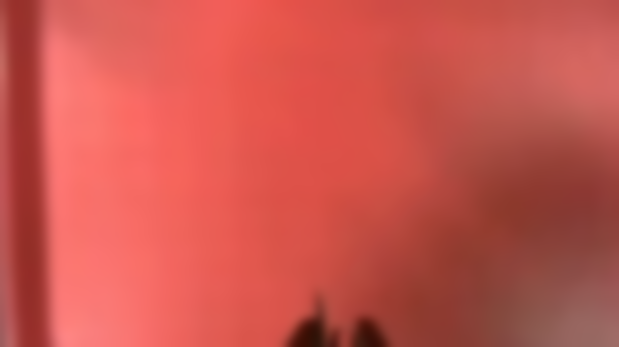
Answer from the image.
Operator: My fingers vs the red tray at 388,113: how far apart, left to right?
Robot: Right 0.9 inches.
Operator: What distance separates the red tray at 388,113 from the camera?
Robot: 9.8 inches.
